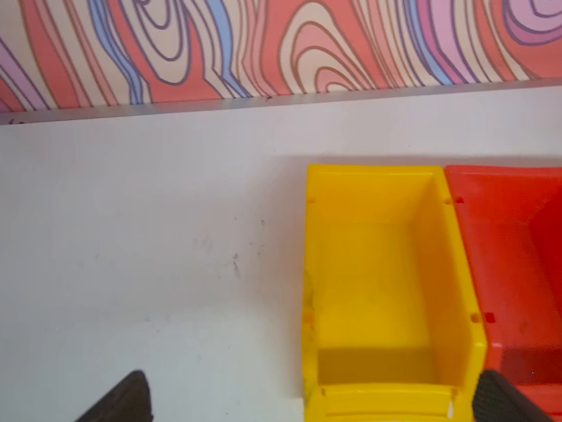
Looking through the camera, the point at column 94, row 176 is about 16.0 inches away.
Comparing the point at column 313, row 214 and the point at column 92, row 26, the smaller distance from the camera belongs to the point at column 313, row 214.
The range from the camera to the point at column 493, row 364 is 8.4 inches.
The camera depth at the point at column 146, row 135 is 17.1 inches.
Going straight from the point at column 313, row 214 to the point at column 493, row 364 covers 6.2 inches.
The image puts the point at column 458, row 413 at a depth of 9.0 inches.
From where the picture was taken, the point at column 397, row 394 is about 9.2 inches away.
